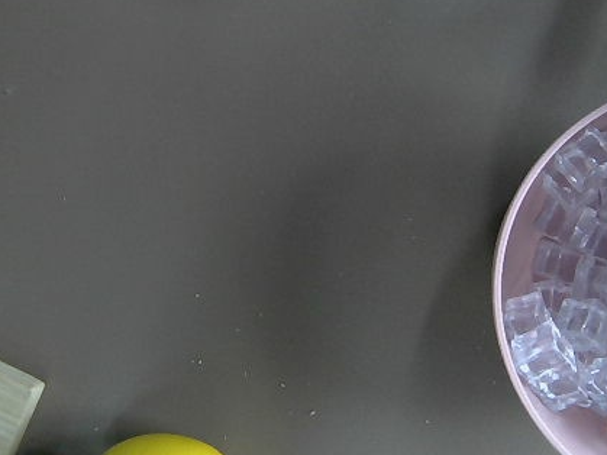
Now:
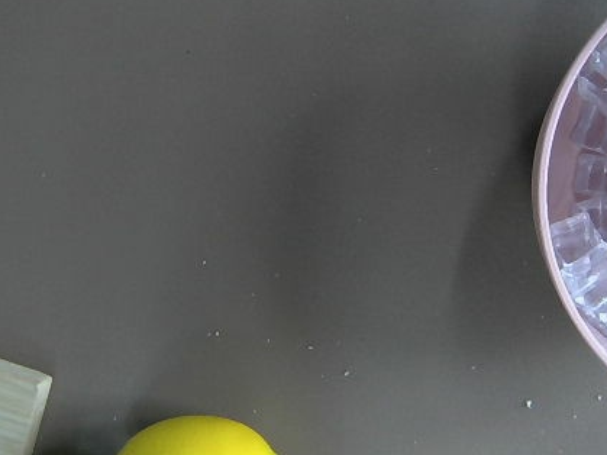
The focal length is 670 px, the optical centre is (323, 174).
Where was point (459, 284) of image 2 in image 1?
[423, 343]
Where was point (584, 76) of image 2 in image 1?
[548, 173]
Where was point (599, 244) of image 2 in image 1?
[546, 321]
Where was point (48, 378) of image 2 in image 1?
[41, 384]
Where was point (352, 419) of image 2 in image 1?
out of view
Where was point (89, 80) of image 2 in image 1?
[117, 120]
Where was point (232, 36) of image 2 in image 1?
[249, 98]
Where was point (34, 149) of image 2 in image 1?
[59, 175]
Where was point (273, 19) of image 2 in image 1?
[286, 88]
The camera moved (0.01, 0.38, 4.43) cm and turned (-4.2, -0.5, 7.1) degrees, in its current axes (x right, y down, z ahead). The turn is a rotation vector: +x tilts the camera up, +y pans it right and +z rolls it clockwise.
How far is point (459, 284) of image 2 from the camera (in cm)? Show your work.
Same point in image 1: (423, 343)
Lens distortion: small
Corrected for the turn = (423, 343) rotated by (4.2, 0.5, -7.1) degrees = (444, 278)
Shift in x = 444 − 459 = -15 px
Pixels from centre = 444 − 323 = 121 px
Depth = (focal length × move right − pixels from centre × move ahead) / shift = (670 × 0.01 − 121 × 4.43) / (-15) = (6.7 − 536.03) / (-15) = -529.33 / (-15) = 35.3 cm
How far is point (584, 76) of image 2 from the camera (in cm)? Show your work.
Same point in image 1: (548, 173)
Lens distortion: small
Corrected for the turn = (548, 173) rotated by (4.2, 0.5, -7.1) degrees = (551, 95)
Shift in x = 551 − 584 = -33 px
Pixels from centre = 551 − 323 = 228 px
Depth = (focal length × move right − pixels from centre × move ahead) / shift = (670 × 0.01 − 228 × 4.43) / (-33) = (6.7 − 1010.04) / (-33) = -1003.34 / (-33) = 30.4 cm
